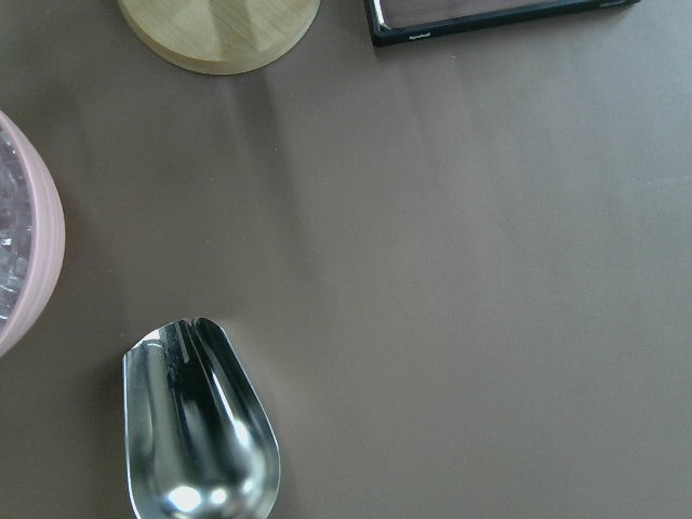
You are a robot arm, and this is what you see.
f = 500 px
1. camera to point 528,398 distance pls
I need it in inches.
14in
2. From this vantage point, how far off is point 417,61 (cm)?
37cm
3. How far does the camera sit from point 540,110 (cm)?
37cm
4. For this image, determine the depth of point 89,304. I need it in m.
0.36m
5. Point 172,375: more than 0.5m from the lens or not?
no
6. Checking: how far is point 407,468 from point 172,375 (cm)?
18cm
